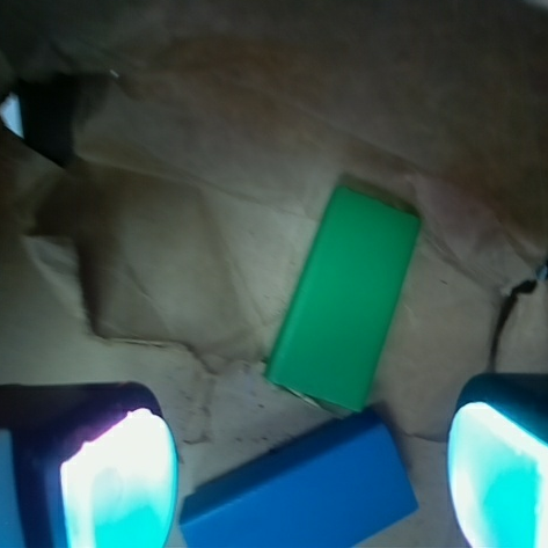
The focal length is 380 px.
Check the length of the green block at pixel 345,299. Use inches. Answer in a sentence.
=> Lengthwise, the green block at pixel 345,299 comes in at around 2.5 in.
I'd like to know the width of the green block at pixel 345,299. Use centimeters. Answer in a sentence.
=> A gripper closing on the green block at pixel 345,299 needs an opening of about 3.0 cm.
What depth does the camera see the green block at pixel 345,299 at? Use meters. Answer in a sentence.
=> In this image, the depth of the green block at pixel 345,299 is roughly 0.116 m.
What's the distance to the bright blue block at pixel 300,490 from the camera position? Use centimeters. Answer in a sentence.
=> The estimated depth of the bright blue block at pixel 300,490 from the camera is 10.6 cm.
